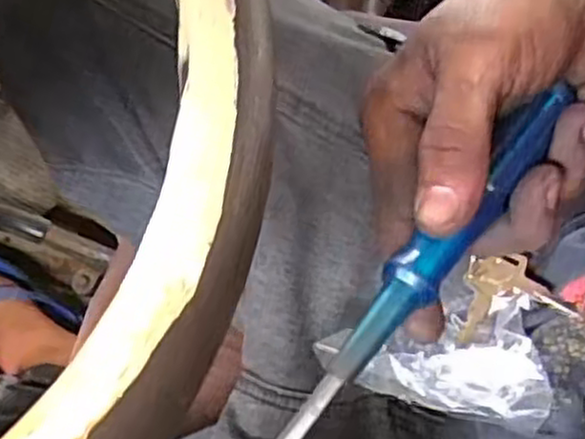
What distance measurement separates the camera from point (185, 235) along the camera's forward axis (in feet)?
0.598

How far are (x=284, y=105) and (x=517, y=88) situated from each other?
15.9 centimetres

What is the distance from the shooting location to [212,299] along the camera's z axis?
0.176 meters

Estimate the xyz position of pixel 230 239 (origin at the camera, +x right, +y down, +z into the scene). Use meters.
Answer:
(-0.015, 0.005, 0.184)

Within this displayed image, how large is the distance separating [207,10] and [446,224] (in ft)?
0.364

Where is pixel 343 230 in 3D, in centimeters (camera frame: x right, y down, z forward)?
(2.8, 0.6, 41.8)

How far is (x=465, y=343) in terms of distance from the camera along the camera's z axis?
0.397 metres

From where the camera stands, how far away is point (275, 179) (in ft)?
1.329

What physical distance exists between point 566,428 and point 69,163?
306mm

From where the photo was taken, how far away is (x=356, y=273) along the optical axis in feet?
1.375

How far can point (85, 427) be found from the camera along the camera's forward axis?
14.9cm

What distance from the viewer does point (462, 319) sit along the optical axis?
40.7 centimetres

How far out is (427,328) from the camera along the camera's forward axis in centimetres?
28.2

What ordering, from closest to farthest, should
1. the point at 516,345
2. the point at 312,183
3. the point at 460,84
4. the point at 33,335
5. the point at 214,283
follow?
the point at 214,283 → the point at 460,84 → the point at 516,345 → the point at 312,183 → the point at 33,335

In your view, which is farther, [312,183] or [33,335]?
[33,335]

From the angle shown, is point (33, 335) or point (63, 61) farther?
point (33, 335)

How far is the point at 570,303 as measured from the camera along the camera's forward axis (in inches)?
15.40

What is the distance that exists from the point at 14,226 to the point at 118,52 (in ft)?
1.496

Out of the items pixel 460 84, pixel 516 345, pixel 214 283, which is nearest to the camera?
pixel 214 283

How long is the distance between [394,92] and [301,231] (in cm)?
14.3

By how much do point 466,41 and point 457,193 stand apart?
2.03 inches

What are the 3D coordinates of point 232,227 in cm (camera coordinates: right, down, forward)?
(-1.5, 0.2, 18.6)
